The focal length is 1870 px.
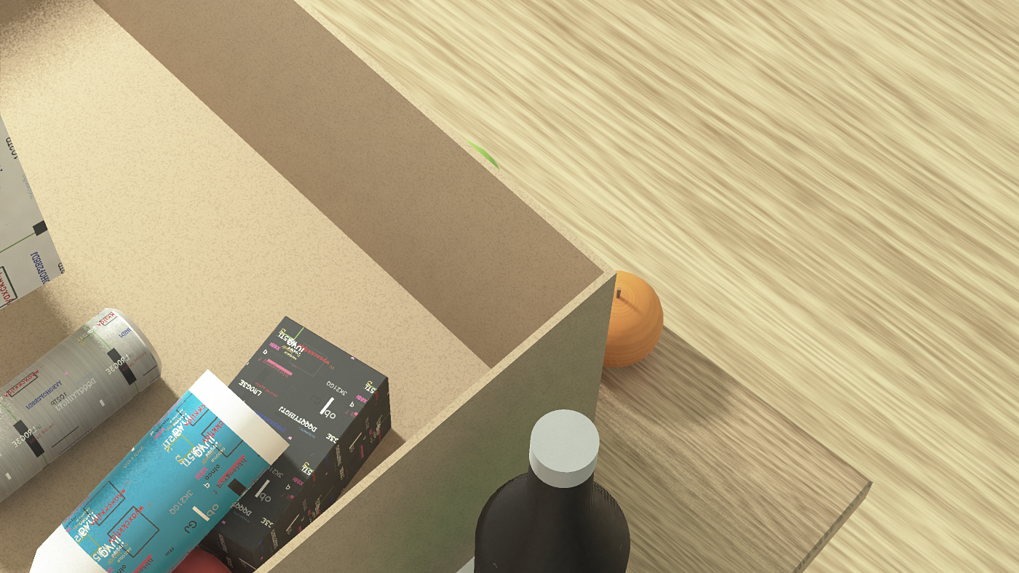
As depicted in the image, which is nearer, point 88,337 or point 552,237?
point 552,237

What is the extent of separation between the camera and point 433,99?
239.7 cm

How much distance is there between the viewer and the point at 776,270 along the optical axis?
2284 millimetres

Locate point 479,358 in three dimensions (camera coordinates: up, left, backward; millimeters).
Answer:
(-45, 19, -1165)

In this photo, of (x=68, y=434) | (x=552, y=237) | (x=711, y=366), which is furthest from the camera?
(x=711, y=366)

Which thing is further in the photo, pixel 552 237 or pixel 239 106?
pixel 239 106

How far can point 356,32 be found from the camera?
2447 mm

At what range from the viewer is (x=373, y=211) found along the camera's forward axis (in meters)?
1.143

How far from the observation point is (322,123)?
111.3 centimetres

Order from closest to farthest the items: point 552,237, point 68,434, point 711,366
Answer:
1. point 552,237
2. point 68,434
3. point 711,366

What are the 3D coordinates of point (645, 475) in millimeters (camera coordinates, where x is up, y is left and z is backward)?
(-115, -83, -1132)

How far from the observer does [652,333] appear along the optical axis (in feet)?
3.723

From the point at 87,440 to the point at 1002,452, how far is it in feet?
4.376

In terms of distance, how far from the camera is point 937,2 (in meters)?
2.497

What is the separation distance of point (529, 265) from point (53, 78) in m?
0.425

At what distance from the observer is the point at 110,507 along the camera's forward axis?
98.2cm

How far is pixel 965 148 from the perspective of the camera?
7.811 ft

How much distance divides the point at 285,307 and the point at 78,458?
159 millimetres

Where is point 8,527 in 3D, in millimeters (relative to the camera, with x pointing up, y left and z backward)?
(-142, 296, -1101)

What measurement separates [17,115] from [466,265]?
360 mm

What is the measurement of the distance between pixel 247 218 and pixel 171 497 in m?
0.277

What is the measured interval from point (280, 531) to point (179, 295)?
0.203m
